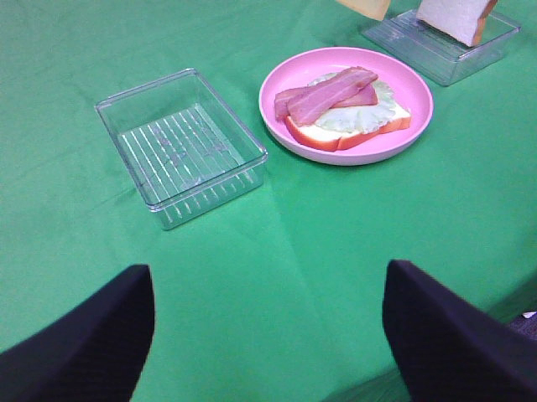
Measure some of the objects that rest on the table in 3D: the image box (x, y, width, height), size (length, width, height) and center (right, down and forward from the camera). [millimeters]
clear plastic tray: [96, 69, 171, 160], [190, 132, 50], [-100, -68, 478] mm

